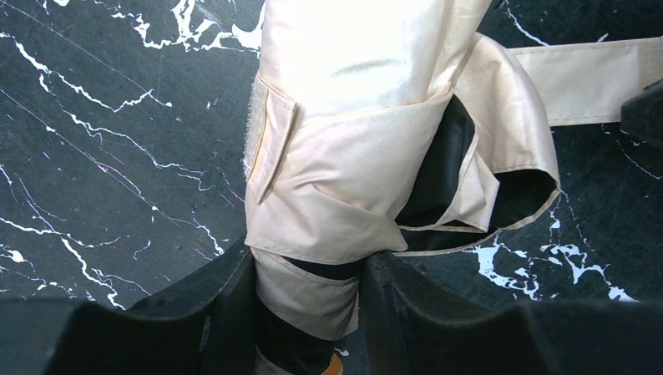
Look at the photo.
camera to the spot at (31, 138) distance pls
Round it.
Roughly 16 centimeters.
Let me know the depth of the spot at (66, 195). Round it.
The depth is 16 centimeters.
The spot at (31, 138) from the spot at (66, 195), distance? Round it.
They're about 3 centimeters apart.
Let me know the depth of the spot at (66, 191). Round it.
Roughly 16 centimeters.
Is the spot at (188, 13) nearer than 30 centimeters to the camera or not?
Yes
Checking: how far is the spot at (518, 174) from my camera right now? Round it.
It's roughly 12 centimeters from the lens.
